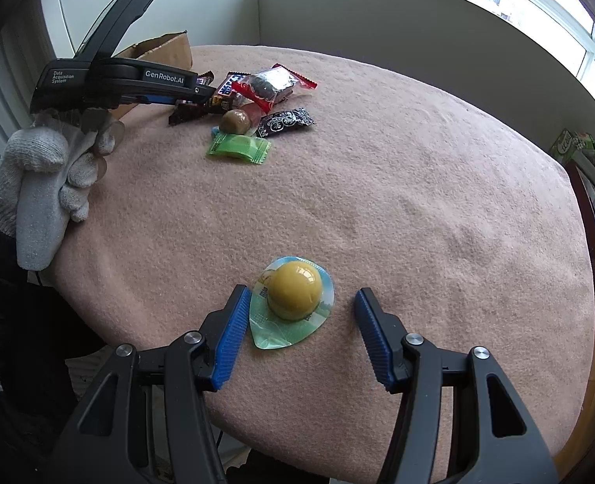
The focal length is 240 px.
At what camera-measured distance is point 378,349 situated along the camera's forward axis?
0.07 m

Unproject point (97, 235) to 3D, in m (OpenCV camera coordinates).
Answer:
(-0.152, -0.002, 0.137)

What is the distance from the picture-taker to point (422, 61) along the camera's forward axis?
1.591 feet

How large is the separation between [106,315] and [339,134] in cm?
22.0

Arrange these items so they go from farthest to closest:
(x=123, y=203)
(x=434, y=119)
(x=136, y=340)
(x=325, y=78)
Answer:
(x=325, y=78)
(x=434, y=119)
(x=123, y=203)
(x=136, y=340)

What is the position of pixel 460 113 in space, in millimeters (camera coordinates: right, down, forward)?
(203, -157, 218)

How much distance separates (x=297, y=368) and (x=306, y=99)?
0.23m

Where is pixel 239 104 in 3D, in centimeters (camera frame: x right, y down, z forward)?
(-5.5, -13.0, 19.8)

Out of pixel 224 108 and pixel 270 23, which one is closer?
pixel 224 108

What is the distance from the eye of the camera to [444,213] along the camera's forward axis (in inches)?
5.83

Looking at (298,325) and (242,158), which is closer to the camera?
(298,325)

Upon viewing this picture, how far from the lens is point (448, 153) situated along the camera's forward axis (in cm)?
18.0

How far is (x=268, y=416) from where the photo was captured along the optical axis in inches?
3.69

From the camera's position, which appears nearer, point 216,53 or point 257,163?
point 257,163

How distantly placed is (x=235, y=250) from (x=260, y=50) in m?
0.34

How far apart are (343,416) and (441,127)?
0.27m

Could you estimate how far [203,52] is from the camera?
0.30 m

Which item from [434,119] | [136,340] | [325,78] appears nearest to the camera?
[136,340]

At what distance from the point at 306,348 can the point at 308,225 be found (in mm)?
70

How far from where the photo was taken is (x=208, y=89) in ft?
0.59

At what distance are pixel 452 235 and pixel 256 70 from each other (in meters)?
0.29

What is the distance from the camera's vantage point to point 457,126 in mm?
204

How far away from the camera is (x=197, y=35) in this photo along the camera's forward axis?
0.42 meters
